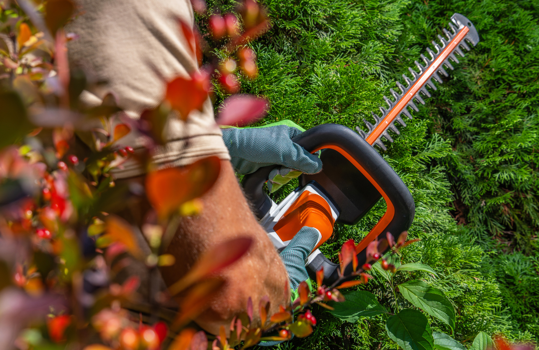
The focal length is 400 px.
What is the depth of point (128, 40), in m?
0.340
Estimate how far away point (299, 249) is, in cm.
66.9
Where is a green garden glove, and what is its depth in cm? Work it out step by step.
Position in the image: (270, 151)
Endpoints: (223, 138), (321, 166)
Span in the image = sqrt((321 - 223)**2 + (166 - 138)**2) = 102 px
Physical span ~ 16.0 cm
Depth = focal length * physical span / span in the image = 400 * 16.0 / 102 = 62.7 cm
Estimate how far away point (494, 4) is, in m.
1.039
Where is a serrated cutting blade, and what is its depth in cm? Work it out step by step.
Position in the image: (421, 79)
Endpoints: (368, 143), (471, 22)
Span in the image = sqrt((471 - 368)**2 + (143 - 22)**2) = 159 px
Physical span ~ 34.1 cm
Depth = focal length * physical span / span in the image = 400 * 34.1 / 159 = 85.8 cm
